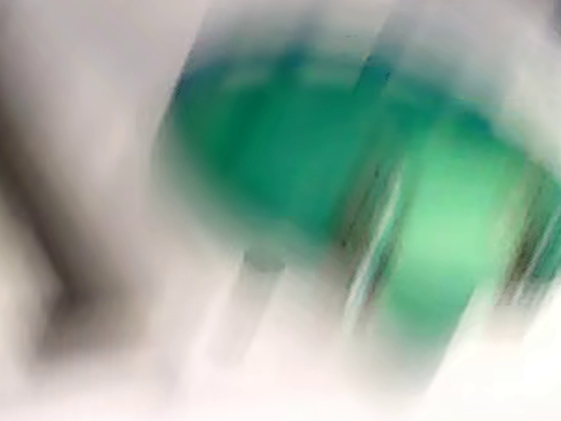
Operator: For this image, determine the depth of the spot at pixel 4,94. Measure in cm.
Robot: Estimated at 37.7 cm.
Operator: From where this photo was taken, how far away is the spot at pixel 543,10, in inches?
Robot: Close to 19.9 in.
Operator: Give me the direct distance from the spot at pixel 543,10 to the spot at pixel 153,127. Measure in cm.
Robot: I'd say 20.3 cm.
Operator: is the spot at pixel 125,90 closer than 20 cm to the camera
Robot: no
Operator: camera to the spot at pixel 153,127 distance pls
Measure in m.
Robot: Its depth is about 0.376 m.
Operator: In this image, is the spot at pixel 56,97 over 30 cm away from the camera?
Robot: yes
